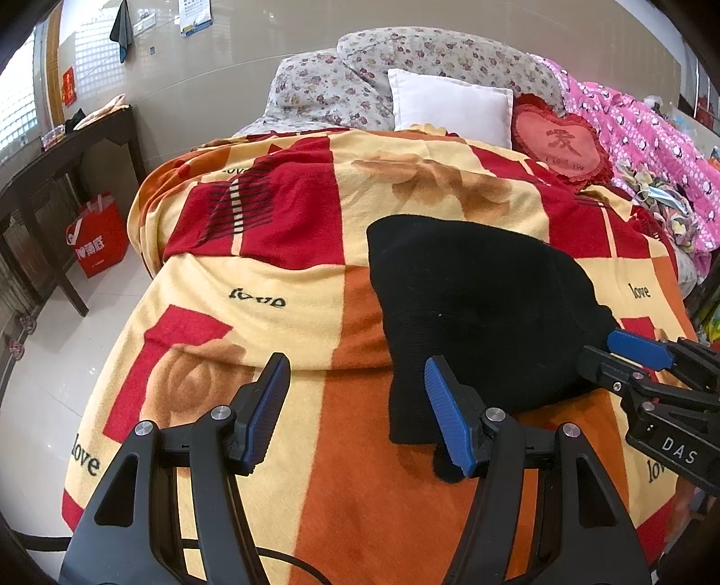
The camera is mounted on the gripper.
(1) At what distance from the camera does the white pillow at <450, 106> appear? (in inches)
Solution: 24.5 inches
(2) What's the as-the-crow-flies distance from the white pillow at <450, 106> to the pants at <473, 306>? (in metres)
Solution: 0.739 metres
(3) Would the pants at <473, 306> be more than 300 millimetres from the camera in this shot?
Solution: No
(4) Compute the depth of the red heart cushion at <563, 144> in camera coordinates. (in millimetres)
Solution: 606 millimetres
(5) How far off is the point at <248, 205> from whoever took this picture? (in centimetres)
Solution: 30.8 centimetres
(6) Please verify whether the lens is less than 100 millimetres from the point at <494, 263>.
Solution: No
